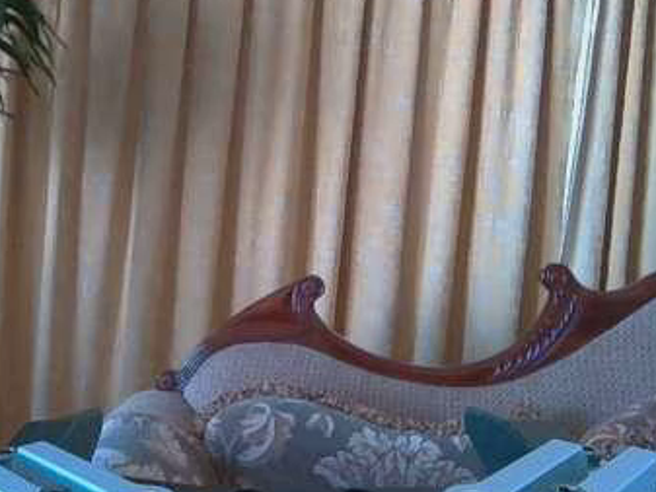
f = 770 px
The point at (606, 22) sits 230 centimeters from the camera.
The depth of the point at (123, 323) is 240 centimeters.
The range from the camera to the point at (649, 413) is 158 centimeters.
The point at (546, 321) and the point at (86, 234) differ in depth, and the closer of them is the point at (546, 321).
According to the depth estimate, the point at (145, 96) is 234 centimeters from the camera.
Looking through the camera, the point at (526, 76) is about 229 centimeters away.
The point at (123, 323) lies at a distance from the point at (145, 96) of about 72 centimeters.
